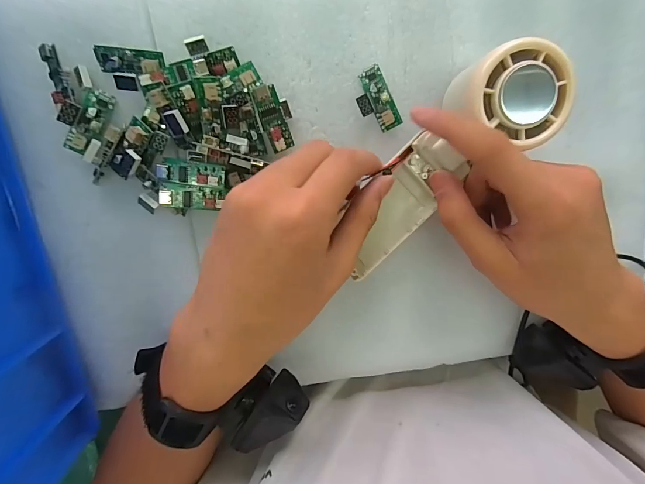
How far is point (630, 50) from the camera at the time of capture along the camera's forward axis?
0.225m

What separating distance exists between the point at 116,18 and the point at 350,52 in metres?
0.135

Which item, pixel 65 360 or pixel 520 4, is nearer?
pixel 520 4

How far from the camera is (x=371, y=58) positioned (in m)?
0.213

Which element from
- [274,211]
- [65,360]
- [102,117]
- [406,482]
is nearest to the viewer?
[274,211]

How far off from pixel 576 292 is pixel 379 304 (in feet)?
0.406

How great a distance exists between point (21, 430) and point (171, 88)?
0.212 metres

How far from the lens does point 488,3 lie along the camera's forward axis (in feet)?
0.700

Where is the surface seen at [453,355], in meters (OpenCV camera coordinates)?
(0.102, 0.088, 0.258)

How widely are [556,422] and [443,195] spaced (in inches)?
6.86

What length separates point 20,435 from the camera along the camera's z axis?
206mm

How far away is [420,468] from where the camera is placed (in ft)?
0.648

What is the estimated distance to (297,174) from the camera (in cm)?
16.4

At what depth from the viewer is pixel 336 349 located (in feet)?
0.861

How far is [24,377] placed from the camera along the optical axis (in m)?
0.215

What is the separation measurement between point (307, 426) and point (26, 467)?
0.537 feet

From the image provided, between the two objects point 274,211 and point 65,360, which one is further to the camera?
point 65,360

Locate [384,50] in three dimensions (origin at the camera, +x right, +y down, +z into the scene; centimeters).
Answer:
(4.0, -12.0, 21.3)

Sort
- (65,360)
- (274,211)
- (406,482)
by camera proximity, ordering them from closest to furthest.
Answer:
(274,211) < (406,482) < (65,360)

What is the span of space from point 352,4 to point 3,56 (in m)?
0.203

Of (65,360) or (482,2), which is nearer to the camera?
(482,2)

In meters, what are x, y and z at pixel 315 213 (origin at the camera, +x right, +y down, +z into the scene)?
(-0.002, -0.012, 0.150)

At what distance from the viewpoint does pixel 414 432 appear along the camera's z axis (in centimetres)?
22.3
